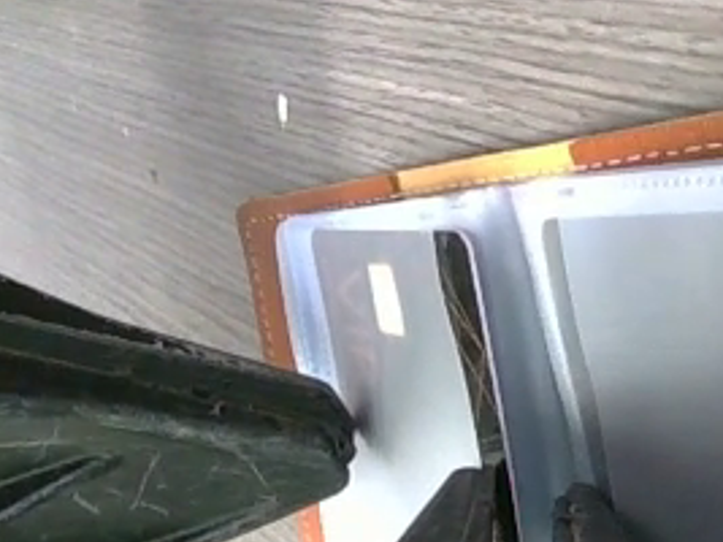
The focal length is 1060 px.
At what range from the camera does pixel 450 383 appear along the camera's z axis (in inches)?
6.04

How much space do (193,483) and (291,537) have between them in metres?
0.08

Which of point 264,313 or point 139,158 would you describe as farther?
point 139,158

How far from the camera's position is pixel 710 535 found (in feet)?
0.38

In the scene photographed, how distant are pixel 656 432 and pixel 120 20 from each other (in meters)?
0.17

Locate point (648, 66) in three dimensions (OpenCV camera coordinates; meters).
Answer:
(0.033, -0.024, 0.121)

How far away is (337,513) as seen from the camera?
0.21 meters

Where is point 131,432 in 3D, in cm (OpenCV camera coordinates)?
(-3.4, 2.5, 16.6)

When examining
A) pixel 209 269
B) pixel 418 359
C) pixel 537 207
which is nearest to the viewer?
pixel 537 207

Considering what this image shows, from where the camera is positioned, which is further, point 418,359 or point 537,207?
point 418,359

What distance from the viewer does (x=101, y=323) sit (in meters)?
0.18

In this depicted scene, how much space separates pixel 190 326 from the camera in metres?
0.26

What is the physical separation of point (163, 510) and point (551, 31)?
98 millimetres

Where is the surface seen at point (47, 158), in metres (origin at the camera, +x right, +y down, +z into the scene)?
(-0.088, -0.031, 0.326)

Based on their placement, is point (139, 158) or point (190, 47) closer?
point (190, 47)

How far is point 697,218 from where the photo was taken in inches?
4.28

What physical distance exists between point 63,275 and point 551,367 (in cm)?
23.6

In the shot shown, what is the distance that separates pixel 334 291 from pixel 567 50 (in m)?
0.07

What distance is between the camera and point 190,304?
0.26 meters

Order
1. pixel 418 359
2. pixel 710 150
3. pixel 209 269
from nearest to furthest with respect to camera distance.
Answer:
pixel 710 150, pixel 418 359, pixel 209 269

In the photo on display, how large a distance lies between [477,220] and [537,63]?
22mm

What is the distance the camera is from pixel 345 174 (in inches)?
7.29

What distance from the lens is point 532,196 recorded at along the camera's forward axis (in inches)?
5.25
